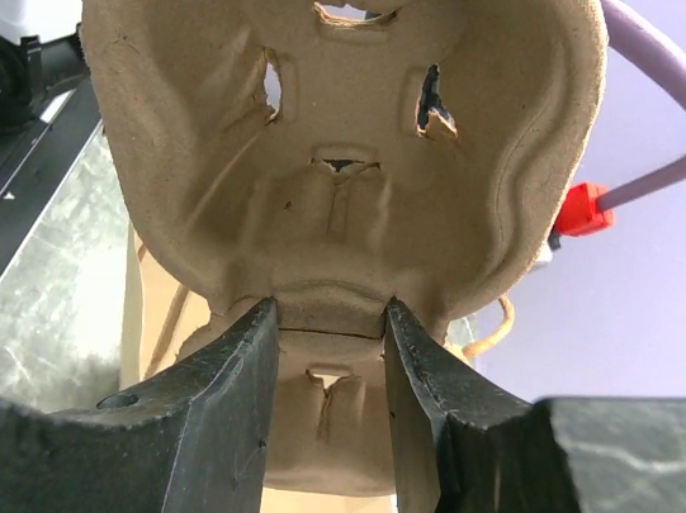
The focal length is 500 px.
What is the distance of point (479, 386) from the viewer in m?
0.084

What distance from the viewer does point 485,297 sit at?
130 millimetres

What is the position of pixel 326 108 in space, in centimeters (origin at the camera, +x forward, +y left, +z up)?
(12.6, 0.4, 3.8)

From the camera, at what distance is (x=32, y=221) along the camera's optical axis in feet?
1.599

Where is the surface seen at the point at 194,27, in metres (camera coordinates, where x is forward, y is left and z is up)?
(0.100, 0.030, 0.047)

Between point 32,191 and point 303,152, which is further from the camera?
point 32,191

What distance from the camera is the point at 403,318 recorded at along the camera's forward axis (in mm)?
126

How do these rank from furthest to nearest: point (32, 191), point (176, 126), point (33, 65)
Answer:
point (32, 191), point (33, 65), point (176, 126)

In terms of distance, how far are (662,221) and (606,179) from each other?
0.120 meters

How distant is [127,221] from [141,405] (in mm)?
522

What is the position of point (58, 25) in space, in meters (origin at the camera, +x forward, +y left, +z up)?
(0.393, 0.226, 0.183)

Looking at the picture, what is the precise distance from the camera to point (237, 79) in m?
0.118

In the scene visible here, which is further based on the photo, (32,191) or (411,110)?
(32,191)

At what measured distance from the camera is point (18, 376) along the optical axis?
43.6 cm

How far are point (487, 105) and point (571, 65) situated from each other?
22mm

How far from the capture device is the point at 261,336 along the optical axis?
0.115m

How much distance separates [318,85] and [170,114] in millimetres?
37

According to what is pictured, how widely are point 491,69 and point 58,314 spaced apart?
1.592ft

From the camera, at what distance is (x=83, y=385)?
467 millimetres

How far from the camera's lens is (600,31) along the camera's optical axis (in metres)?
0.086

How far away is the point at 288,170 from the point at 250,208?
0.049ft

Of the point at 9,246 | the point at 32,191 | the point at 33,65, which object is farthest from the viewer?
the point at 32,191

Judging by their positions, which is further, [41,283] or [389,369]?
[41,283]
